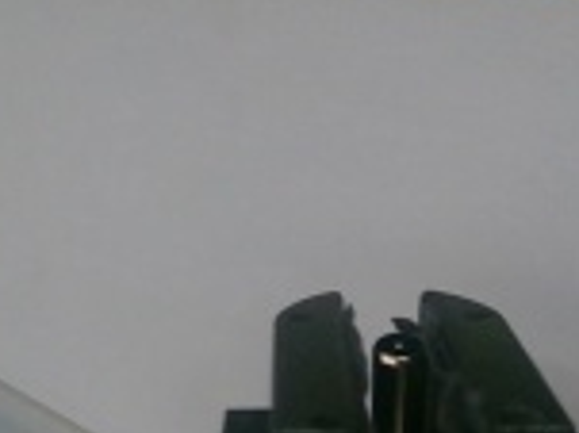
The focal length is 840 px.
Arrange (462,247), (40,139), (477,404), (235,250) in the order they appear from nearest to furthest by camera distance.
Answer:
(477,404)
(462,247)
(235,250)
(40,139)

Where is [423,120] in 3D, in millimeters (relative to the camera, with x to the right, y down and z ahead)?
(34, -23, 211)

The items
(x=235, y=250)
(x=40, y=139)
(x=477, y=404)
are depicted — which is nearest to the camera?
(x=477, y=404)

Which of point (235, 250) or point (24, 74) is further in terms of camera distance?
point (24, 74)

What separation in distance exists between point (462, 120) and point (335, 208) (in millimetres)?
38

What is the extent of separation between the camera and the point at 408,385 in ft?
0.278

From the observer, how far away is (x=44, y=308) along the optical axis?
8.29 inches

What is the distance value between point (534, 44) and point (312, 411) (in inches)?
6.52

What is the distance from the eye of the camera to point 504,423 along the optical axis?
7.1 centimetres

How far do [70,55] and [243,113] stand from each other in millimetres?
82

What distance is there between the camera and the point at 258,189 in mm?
214

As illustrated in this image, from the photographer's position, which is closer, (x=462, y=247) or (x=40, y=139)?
(x=462, y=247)

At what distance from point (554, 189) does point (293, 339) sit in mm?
113

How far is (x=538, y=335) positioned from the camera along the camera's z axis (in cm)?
16.0

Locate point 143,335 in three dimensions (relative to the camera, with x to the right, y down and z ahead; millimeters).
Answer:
(-34, 28, 194)

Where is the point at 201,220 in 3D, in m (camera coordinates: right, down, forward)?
(-0.022, 0.001, 0.213)

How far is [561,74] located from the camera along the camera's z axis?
206 millimetres

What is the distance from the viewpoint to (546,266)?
0.558 ft

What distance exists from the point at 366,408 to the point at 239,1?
0.709 ft

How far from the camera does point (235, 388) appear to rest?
0.573 feet

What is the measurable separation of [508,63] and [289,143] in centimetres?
5.9

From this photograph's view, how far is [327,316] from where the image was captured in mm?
93

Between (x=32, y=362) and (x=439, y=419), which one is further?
(x=32, y=362)
